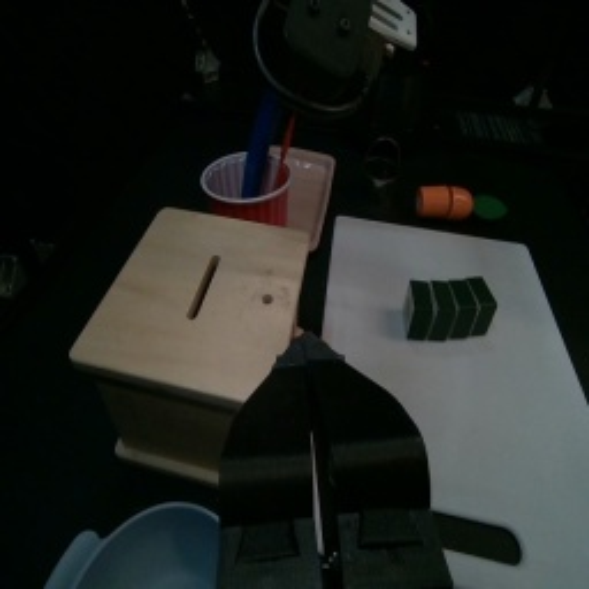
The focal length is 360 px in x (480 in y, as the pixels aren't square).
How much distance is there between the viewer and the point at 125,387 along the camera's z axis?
0.245 meters

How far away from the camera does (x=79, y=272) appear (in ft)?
1.444

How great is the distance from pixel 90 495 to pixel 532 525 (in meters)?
0.359

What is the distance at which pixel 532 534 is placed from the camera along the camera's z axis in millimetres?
278

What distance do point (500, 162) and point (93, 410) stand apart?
68.5cm

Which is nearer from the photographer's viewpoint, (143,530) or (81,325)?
(143,530)

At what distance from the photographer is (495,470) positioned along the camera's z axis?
30.7 cm

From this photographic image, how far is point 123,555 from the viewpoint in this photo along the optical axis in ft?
0.755

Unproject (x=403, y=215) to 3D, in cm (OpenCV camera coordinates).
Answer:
(16.2, -9.6, 52.8)

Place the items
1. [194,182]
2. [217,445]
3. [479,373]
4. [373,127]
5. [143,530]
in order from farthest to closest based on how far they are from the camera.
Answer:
[373,127], [194,182], [479,373], [217,445], [143,530]

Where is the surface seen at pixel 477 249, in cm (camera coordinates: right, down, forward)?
(25.2, -5.3, 48.7)

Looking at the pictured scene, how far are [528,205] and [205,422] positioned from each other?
555 millimetres

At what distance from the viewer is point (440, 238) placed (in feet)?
1.636

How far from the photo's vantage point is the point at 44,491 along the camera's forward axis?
288 mm

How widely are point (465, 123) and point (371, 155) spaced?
0.271 m

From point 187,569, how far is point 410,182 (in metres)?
0.513

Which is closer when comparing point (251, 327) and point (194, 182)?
point (251, 327)

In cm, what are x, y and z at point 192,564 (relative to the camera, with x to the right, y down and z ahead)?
(-7.3, 14.0, 24.8)

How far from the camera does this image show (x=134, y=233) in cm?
48.7

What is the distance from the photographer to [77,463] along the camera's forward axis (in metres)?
0.302

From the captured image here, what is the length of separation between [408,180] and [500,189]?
15.1cm

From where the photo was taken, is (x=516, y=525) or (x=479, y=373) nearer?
(x=516, y=525)

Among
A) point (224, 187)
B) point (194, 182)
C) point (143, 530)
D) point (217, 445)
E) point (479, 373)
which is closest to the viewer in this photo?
point (143, 530)
